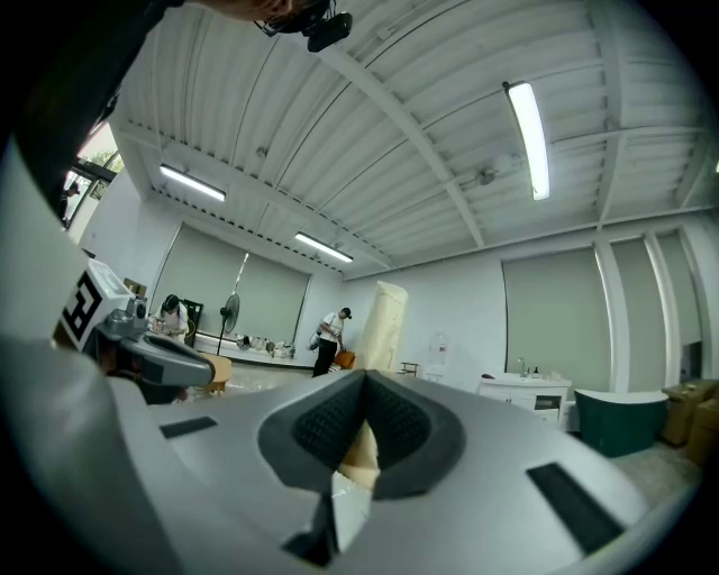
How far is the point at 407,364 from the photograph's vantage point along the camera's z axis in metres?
2.889

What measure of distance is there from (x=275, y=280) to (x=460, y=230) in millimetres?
4328

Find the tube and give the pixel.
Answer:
[382, 325]

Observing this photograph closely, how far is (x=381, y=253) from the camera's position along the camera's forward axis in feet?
11.865

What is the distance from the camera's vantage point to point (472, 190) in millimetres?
1731

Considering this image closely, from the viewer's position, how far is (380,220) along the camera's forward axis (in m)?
2.658

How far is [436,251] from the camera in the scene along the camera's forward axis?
3.093m

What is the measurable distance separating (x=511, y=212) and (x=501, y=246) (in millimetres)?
727

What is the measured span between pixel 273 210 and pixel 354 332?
11.005 ft

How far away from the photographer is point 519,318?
6.434ft

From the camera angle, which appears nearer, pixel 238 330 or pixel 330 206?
pixel 330 206

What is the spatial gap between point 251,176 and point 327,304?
369.4 cm

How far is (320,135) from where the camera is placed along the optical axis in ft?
4.606

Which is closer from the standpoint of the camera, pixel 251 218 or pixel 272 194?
pixel 272 194

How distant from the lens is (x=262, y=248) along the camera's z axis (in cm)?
389.5

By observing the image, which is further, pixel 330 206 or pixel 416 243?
pixel 416 243

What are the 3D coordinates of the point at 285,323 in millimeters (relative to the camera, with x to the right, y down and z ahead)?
(-2100, 1020, 4234)

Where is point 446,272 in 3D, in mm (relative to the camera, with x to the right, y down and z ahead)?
(1564, -259, 3050)
